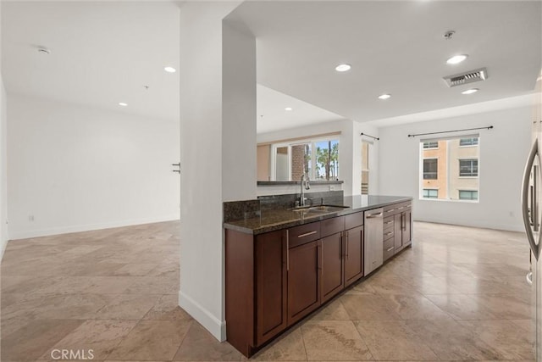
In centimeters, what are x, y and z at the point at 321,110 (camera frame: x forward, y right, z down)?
(564, 119, -166)

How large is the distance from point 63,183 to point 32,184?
47cm

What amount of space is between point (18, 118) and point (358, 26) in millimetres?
6209

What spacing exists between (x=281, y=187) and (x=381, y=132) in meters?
5.77

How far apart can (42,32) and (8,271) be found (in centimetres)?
294

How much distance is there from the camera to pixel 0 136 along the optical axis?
145 inches

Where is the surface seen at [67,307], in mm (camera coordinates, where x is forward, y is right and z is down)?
(2254, -1923, 1191)

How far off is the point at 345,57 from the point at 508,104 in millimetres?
4837

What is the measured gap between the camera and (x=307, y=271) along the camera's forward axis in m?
1.99

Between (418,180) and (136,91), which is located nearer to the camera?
(136,91)

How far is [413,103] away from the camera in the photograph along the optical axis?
414cm

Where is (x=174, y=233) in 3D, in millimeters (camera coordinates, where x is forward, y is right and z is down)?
(5180, -2085, 1139)

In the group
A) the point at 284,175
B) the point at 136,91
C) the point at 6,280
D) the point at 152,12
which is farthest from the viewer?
the point at 284,175

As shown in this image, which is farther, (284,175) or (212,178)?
(284,175)

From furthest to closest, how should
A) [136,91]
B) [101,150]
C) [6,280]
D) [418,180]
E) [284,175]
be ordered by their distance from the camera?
[284,175] → [418,180] → [101,150] → [136,91] → [6,280]

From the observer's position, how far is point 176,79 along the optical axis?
3797mm

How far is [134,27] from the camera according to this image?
2441 millimetres

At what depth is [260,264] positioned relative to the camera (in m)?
1.62

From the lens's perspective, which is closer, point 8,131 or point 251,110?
point 251,110

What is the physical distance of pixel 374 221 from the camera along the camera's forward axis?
9.71 feet

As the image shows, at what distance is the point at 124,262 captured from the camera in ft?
11.3

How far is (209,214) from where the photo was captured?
1916 mm

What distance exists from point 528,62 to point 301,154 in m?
5.74
